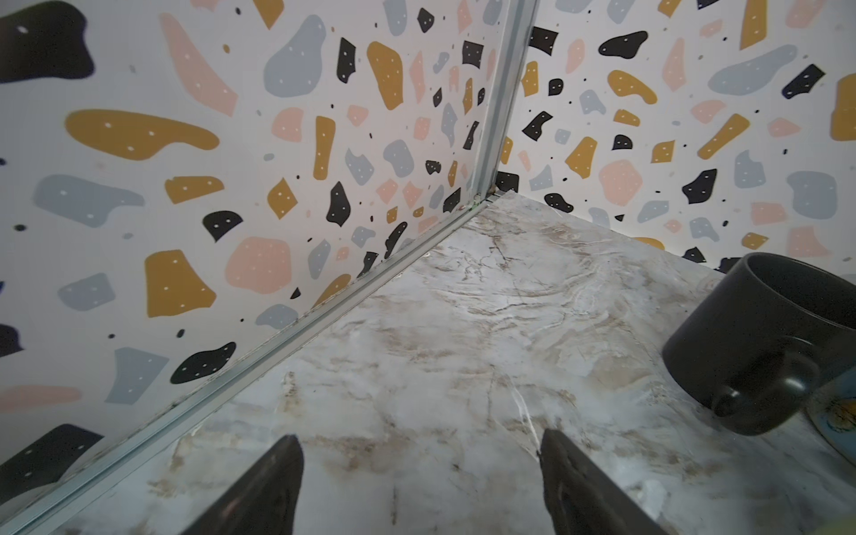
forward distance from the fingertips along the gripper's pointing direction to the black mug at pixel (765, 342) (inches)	4
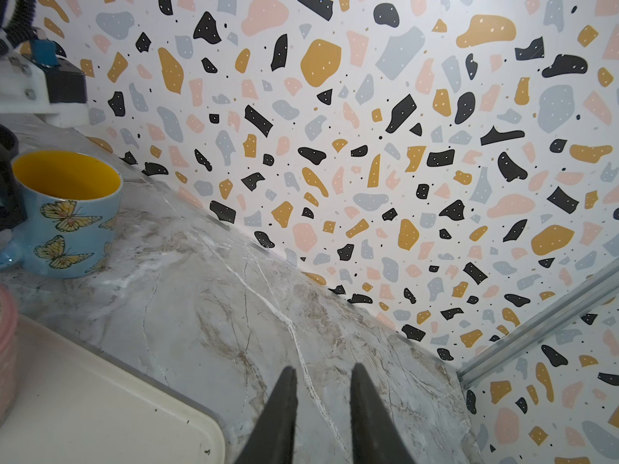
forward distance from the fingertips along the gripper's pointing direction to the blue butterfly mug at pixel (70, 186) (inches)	9
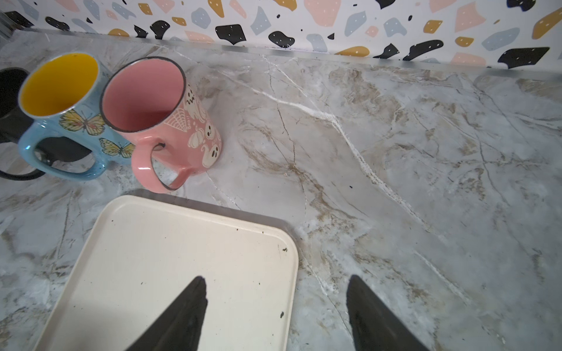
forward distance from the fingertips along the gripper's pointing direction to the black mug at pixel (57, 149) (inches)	8
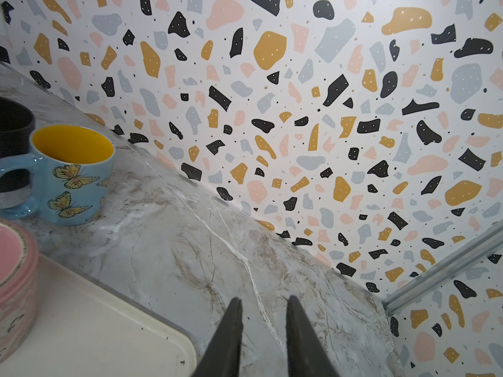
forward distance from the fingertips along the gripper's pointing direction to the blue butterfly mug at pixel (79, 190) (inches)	8
